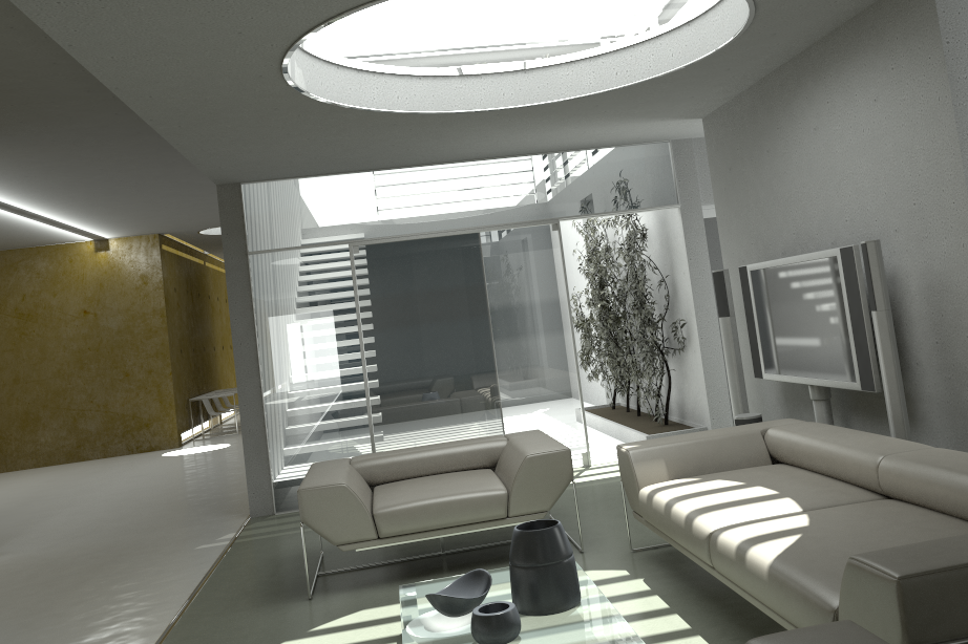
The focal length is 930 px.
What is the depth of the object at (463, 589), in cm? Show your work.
Edges: (434, 608), (491, 577)
Actual size ~ 25.5 cm
Size in pixels = sqrt((491 - 434)**2 + (608 - 577)**2) = 65 px
Depth = focal length * actual size / size in pixels = 930 * 25.5 / 65 = 364.8 cm
